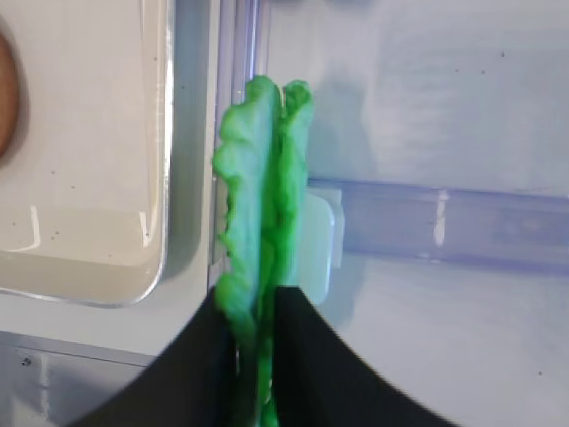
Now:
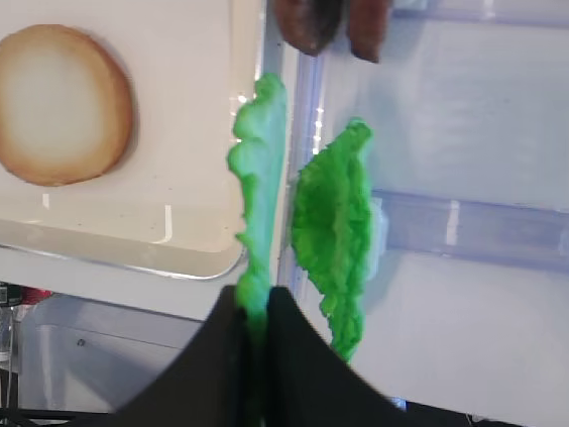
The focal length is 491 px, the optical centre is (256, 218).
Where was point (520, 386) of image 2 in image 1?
[524, 421]
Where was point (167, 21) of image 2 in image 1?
out of view
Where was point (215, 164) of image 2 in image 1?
[128, 154]
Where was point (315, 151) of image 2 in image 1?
hidden
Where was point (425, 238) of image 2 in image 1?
[399, 240]
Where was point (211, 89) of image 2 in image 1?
[115, 54]
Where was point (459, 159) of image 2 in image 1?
[440, 136]
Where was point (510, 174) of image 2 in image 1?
[507, 153]
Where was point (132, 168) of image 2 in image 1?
[23, 161]
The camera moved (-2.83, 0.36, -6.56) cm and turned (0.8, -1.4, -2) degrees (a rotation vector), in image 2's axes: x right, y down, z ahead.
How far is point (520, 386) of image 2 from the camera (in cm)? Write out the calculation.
Same point in image 1: (524, 421)
Lens distortion: small
Without the rotation = (524, 421) rotated by (-0.8, 1.4, 2) degrees = (534, 442)
Disparity in y = 442 - 386 = 56 px
Pixels from centre = 442 - 218 = 224 px
Depth = (focal length · move down - pixels from centre · move ahead) / disparity = (491 · 0.36 - 224 · (-6.56)) / 56 = (176.76 - (-1469.44)) / 56 = 1646.2 / 56 = 29.4 cm
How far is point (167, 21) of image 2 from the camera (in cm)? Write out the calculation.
Same point in image 1: out of view, so can't triangulate
Estimated depth ≈ 28.4 cm
